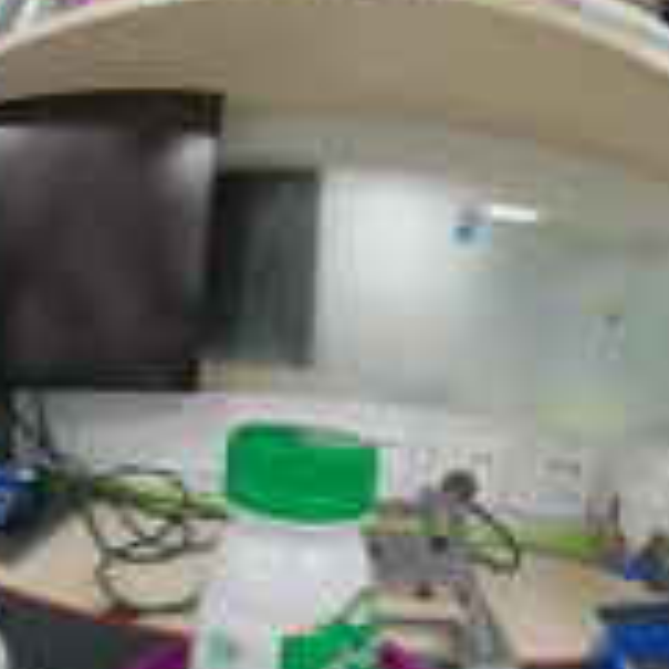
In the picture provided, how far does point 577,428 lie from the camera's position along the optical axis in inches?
20.37

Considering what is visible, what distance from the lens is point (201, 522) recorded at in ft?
1.599

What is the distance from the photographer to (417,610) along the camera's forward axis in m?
0.354

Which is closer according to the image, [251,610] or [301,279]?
[251,610]

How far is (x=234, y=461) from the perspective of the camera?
95 millimetres

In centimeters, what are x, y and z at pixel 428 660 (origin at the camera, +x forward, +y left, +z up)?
(27.0, -7.2, -21.5)

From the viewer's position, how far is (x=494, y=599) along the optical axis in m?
0.375

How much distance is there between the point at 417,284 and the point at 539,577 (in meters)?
0.339

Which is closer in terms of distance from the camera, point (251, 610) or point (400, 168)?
point (251, 610)

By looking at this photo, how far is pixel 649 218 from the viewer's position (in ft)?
1.722

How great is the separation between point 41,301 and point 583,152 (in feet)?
2.172

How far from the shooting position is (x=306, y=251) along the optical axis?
1.783 ft

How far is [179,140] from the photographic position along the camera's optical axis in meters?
0.463

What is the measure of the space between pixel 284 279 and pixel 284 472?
1.522 feet

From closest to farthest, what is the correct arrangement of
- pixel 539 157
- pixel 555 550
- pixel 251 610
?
pixel 251 610 < pixel 555 550 < pixel 539 157

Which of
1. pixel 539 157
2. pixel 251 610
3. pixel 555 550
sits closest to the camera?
pixel 251 610

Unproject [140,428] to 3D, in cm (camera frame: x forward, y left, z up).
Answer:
(53.7, 23.0, -10.6)

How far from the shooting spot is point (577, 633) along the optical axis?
12.29 inches

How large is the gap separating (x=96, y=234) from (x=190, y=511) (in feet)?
1.050

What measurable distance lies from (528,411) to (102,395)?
0.506 m

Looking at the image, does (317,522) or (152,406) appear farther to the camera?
(152,406)

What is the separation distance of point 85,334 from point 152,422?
0.144 metres

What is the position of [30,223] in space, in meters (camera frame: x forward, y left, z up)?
(0.431, 0.311, 0.136)
